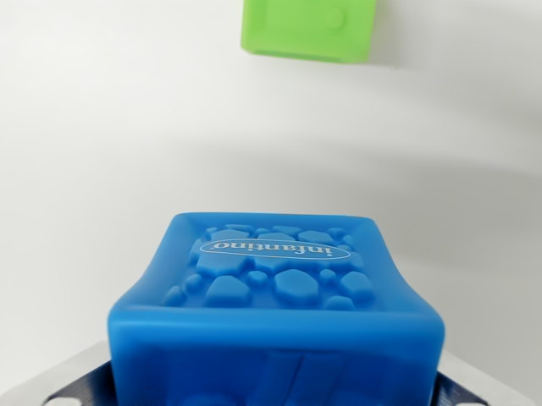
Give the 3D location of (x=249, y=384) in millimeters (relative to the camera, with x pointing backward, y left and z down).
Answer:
(-76, 5, 32)

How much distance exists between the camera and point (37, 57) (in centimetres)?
23.1

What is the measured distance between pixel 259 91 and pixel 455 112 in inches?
4.26

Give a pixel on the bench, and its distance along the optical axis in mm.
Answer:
[102,144], 243 mm

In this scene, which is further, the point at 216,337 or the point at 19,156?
the point at 19,156

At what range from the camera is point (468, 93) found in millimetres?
235

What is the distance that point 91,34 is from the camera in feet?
0.74

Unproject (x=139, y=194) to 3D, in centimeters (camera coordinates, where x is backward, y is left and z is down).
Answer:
(-25.1, 8.1, -0.6)

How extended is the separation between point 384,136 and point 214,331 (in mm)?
193

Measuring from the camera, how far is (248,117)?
0.24 m

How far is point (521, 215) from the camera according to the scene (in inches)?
10.01

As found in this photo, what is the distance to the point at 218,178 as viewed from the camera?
24.8cm

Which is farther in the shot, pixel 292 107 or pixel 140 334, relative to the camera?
pixel 292 107

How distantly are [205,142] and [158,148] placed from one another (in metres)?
0.03

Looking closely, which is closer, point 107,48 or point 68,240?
point 107,48

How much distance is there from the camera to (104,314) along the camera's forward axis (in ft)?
0.90

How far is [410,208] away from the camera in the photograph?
25.3 cm
